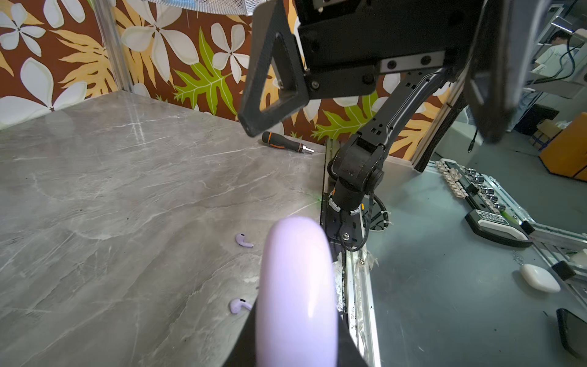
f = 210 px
Along the viewing direction, how far away is the surface at (61,235)? -> From where the picture was taken, the surface at (61,235) is about 11.9 inches away.
Which one is more in the foreground, the surface at (511,228) or the surface at (380,67)? -> For the surface at (511,228) versus the surface at (380,67), closer to the camera is the surface at (380,67).
How far off is the surface at (511,228) from the surface at (433,96)? -> A string stretched from the surface at (433,96) to the surface at (511,228) would measure 14.1 inches.
Guess how far the surface at (463,262) is from the lens. -> The estimated depth of the surface at (463,262) from the camera is 16.1 inches.
How far is the surface at (218,149) from me, looking through this camera? -> Relative to the camera, the surface at (218,149) sits at a depth of 21.1 inches.
Estimate the distance from the camera to the surface at (433,96). -> The distance between the lens and the surface at (433,96) is 22.3 inches.
Let me check the distance from the surface at (61,235) to the surface at (463,262). -> In the real scene, the surface at (61,235) and the surface at (463,262) are separated by 27.2 inches, point to point.
the depth at the surface at (154,93)? -> Measured from the camera, the surface at (154,93) is 29.2 inches away.
